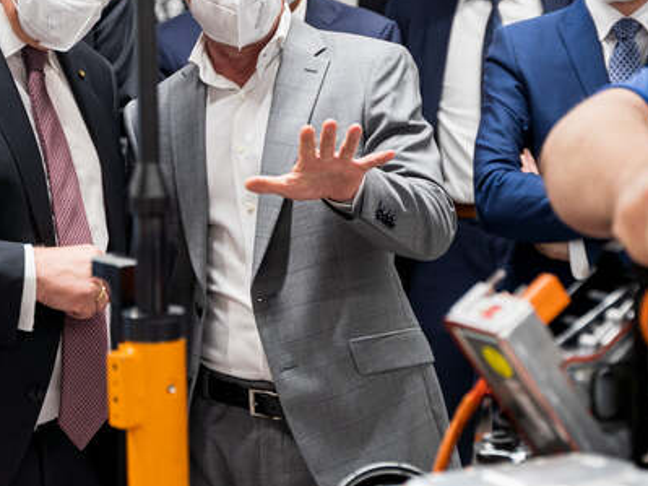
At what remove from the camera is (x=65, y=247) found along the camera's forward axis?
2.23 meters

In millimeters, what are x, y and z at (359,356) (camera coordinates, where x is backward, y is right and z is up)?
(-2377, 58, -182)

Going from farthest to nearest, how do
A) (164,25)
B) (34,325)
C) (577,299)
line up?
(164,25) > (34,325) > (577,299)

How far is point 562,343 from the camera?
1381 mm

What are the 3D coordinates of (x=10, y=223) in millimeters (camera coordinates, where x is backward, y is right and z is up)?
(-2233, -469, 30)

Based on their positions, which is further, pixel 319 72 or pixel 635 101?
pixel 319 72

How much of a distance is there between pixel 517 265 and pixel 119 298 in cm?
176

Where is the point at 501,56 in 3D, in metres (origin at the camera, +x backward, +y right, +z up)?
(-3.00, 0.36, 0.38)

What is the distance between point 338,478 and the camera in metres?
2.30

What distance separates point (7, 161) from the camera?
2207 millimetres

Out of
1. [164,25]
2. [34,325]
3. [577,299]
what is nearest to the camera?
[577,299]

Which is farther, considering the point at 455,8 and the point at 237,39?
the point at 455,8

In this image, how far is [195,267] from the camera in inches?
93.1

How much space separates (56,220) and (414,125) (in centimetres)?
62

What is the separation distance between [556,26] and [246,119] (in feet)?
2.92

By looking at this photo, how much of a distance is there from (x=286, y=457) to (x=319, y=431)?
8 centimetres

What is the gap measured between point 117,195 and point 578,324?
116 cm

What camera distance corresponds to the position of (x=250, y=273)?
7.76 ft

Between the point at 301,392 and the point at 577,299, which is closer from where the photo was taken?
the point at 577,299

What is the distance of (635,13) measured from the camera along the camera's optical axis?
3.10m

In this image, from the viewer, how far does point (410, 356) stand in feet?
8.00

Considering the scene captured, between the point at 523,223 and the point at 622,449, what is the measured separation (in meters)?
1.49

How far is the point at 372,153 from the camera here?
2.34 m
